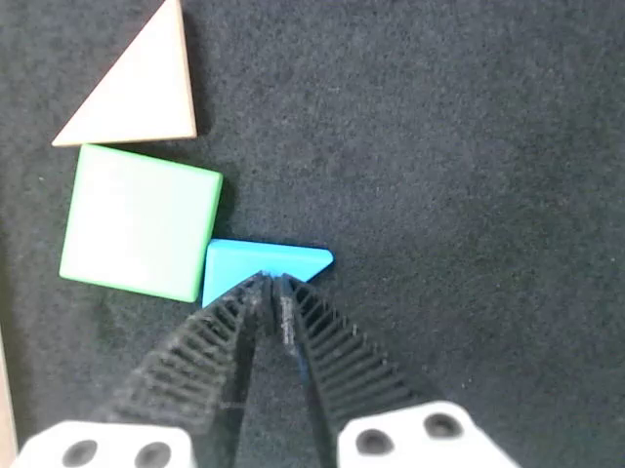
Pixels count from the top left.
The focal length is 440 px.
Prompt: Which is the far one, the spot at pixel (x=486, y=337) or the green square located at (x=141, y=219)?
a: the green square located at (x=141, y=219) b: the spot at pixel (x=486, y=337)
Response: b

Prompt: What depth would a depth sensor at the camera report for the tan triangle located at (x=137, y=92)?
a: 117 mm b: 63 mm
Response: a

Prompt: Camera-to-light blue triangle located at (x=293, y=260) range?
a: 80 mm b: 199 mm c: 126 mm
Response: c

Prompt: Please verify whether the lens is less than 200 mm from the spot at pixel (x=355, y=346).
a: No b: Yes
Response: b

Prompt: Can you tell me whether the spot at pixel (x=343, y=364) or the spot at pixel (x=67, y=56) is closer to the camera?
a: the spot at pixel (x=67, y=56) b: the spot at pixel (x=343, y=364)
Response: b

